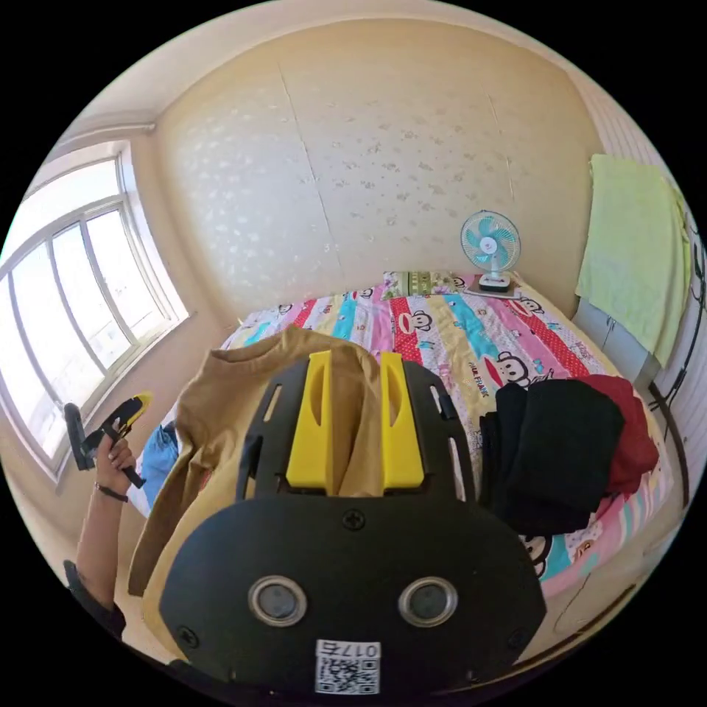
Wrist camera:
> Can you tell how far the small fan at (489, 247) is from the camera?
~1004 mm
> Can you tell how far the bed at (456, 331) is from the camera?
~931 mm
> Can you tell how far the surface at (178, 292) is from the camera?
~1471 mm
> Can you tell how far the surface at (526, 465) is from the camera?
~300 mm
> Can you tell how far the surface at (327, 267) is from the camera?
~1541 mm
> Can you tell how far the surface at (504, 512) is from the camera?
~288 mm
